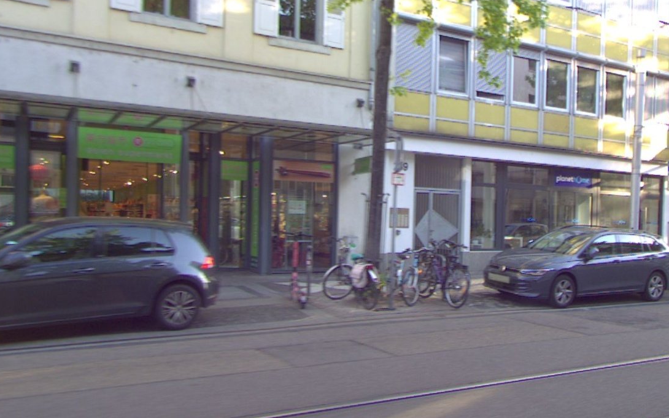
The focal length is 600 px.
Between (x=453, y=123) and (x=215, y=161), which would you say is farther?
(x=453, y=123)

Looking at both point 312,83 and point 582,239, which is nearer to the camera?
point 582,239

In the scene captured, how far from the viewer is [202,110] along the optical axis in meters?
11.8

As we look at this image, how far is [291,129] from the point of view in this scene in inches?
513

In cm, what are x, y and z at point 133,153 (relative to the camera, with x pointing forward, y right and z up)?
(1309, -419, 112)

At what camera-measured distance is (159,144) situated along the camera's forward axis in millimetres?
13249

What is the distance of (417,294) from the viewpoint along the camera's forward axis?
11.2 m

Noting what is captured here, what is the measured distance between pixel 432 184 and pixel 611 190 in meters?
9.26

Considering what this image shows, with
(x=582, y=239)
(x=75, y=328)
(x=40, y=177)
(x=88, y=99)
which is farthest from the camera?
(x=40, y=177)

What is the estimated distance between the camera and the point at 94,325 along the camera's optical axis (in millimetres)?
8372

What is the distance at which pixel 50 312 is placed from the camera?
25.2 ft

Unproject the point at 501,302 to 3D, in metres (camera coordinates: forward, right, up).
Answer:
(10.93, 3.09, -1.66)

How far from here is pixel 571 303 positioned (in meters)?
11.1

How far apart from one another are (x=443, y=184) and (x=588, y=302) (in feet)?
22.2

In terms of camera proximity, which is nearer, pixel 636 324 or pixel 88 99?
pixel 636 324

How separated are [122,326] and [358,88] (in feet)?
28.2

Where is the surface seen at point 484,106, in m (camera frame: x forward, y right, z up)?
(16.81, 4.23, 2.78)

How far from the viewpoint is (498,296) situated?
11583 mm

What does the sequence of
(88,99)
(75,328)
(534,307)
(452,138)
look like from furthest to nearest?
(452,138) > (88,99) > (534,307) > (75,328)

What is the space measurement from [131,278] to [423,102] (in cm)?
989

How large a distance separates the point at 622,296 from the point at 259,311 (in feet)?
25.1

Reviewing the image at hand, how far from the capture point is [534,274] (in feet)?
36.1

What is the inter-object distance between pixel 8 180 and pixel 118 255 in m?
5.95
